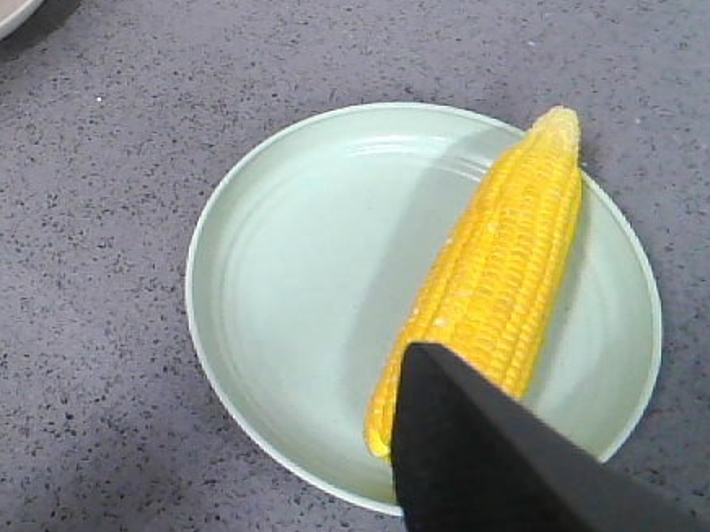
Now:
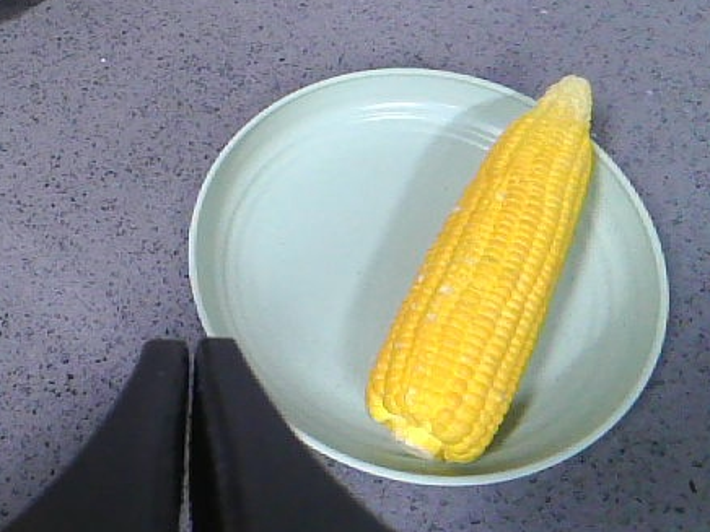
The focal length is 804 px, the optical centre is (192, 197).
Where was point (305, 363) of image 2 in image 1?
[303, 398]
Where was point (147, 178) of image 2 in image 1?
[143, 215]
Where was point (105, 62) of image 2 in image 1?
[100, 101]
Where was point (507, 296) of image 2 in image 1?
[501, 328]
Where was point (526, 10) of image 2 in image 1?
[513, 42]
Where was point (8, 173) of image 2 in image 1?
[6, 213]
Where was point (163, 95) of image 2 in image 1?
[158, 132]
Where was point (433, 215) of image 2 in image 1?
[428, 247]
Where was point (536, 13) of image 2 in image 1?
[523, 45]
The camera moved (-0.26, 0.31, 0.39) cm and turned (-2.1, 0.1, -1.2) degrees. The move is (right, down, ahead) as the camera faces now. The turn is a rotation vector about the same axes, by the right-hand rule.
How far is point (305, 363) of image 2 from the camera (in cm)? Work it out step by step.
In image 1: (303, 398)
Lens distortion: small
Without the rotation = (303, 398) rotated by (2.1, -0.1, 1.2) degrees = (297, 369)
Parallax in x = 297 − 305 = -8 px, too small to triangulate
Depth by eye ≈ 33.1 cm
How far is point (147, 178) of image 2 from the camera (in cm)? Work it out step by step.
In image 1: (143, 215)
Lens distortion: small
Without the rotation = (143, 215) rotated by (2.1, -0.1, 1.2) degrees = (142, 184)
Parallax in y = 184 − 178 = 6 px, too small to triangulate
Depth by eye ≈ 39.9 cm
